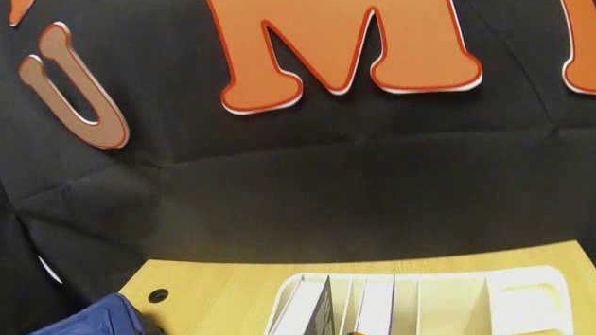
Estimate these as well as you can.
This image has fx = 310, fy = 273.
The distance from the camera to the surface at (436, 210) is 479 mm.
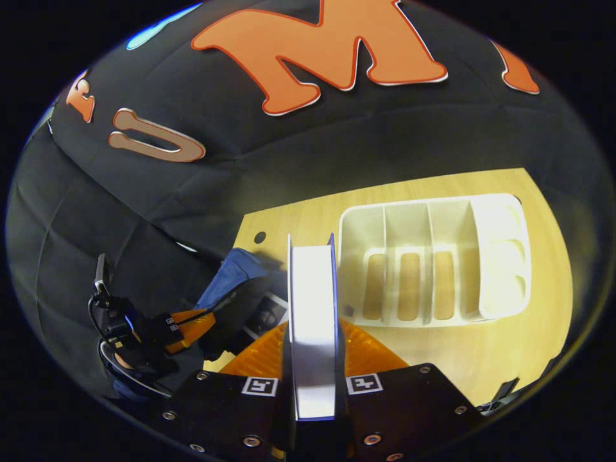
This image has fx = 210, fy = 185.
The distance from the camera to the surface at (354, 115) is 345 mm.
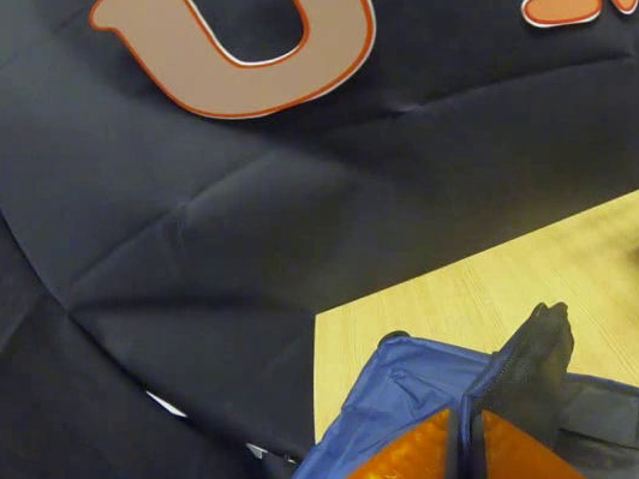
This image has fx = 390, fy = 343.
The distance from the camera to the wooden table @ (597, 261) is 502 mm.
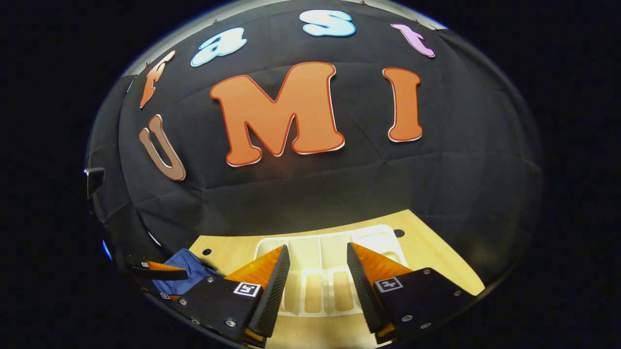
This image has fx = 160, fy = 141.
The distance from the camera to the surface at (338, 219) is 592 mm.
